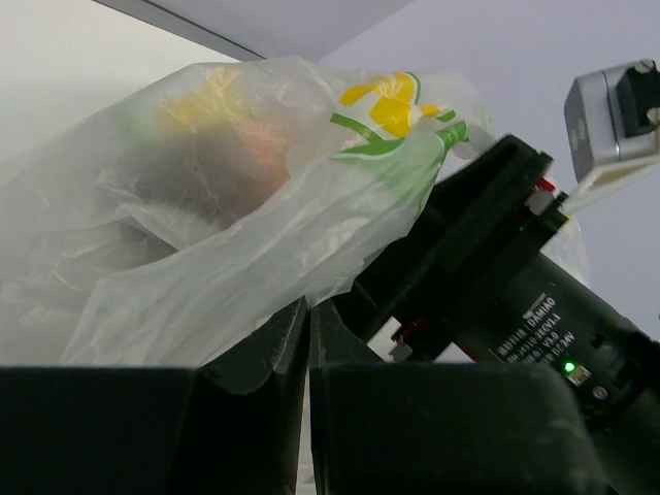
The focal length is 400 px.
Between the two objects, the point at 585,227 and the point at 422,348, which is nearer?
the point at 422,348

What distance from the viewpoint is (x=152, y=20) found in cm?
35.4

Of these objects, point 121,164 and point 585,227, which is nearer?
point 121,164

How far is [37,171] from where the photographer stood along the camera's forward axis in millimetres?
213

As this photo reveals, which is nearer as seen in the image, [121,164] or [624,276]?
[121,164]

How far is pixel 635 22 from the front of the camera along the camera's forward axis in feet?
1.485

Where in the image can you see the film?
(206,268)

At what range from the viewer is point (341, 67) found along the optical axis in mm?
587

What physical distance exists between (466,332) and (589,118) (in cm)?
9.9

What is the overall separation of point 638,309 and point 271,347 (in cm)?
60.0

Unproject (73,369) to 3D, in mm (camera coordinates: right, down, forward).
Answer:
(-22, 10, 35)

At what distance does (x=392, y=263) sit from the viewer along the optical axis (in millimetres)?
156

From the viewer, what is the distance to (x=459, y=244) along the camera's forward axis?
147 millimetres

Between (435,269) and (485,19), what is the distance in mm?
492

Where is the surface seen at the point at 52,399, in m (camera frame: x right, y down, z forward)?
(-0.022, 0.012, 0.033)

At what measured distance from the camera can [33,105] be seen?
22.7 centimetres

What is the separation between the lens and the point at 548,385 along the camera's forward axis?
0.034m

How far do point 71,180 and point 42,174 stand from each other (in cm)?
1.4
